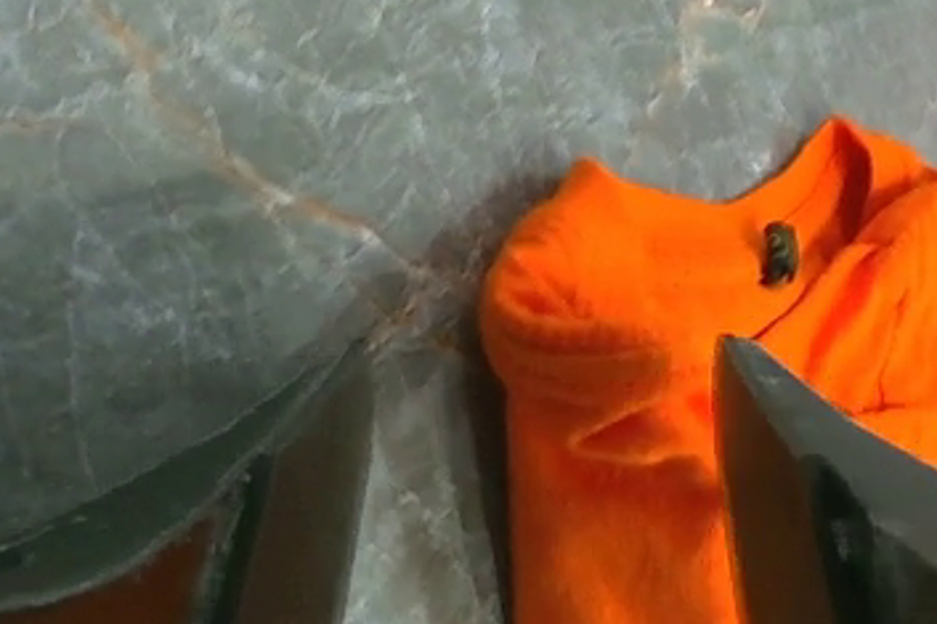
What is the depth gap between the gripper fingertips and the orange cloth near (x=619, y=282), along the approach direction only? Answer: 3.2 centimeters
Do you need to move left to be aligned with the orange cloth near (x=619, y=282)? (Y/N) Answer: N
